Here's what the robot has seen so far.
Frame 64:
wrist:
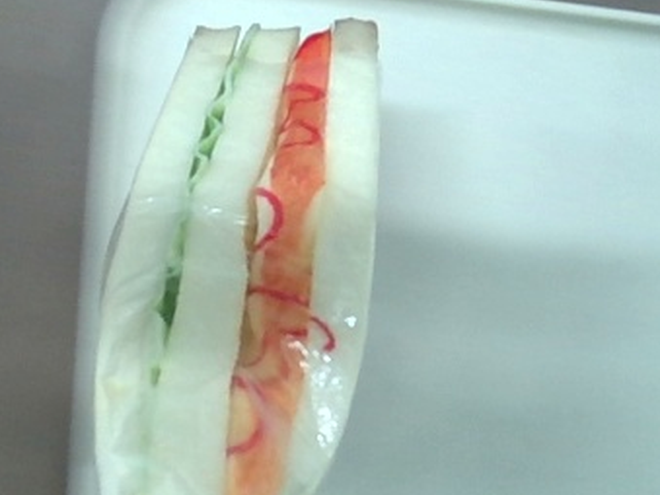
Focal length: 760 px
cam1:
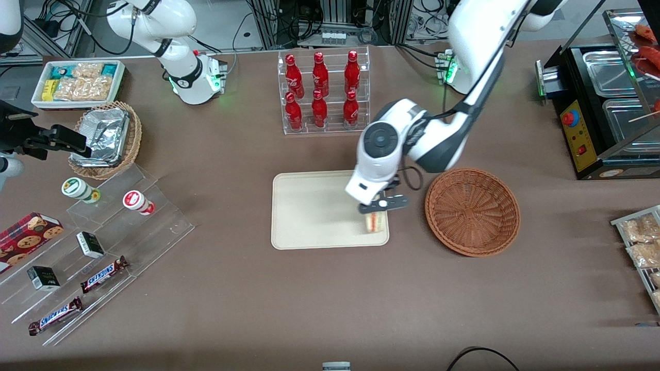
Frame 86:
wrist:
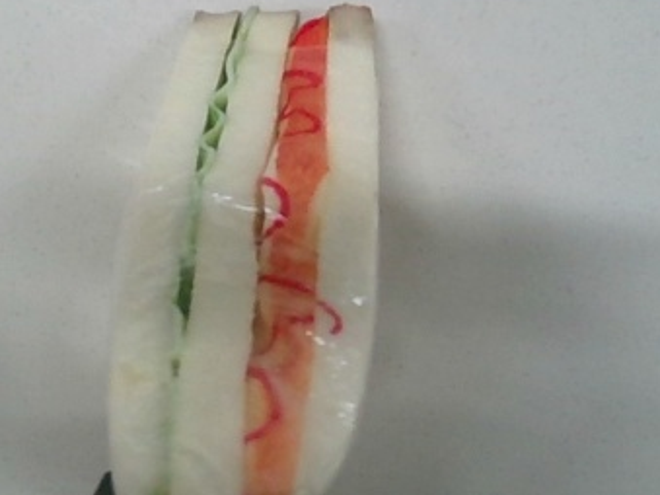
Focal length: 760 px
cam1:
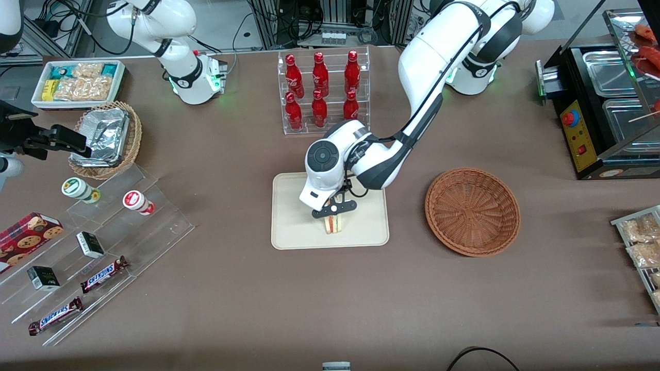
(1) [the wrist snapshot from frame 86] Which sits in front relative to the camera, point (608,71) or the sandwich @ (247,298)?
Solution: The sandwich @ (247,298)
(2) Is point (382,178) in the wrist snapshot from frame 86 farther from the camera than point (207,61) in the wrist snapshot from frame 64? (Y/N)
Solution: Y
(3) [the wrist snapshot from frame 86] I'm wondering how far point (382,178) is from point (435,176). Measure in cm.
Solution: Around 1.4 cm
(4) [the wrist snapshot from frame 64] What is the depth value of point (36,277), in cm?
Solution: Around 29.2 cm
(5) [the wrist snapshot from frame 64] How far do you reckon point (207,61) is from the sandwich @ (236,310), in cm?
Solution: Around 7.0 cm
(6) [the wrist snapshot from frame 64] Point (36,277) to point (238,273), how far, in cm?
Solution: Around 18.8 cm
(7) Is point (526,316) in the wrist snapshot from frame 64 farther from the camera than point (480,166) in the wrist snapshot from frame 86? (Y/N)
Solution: Y
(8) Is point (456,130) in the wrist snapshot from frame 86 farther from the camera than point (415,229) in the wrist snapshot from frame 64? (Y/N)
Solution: N
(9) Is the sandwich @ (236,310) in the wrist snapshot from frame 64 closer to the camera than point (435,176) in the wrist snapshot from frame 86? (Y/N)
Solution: Y
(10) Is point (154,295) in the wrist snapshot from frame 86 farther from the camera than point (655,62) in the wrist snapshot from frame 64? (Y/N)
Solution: N
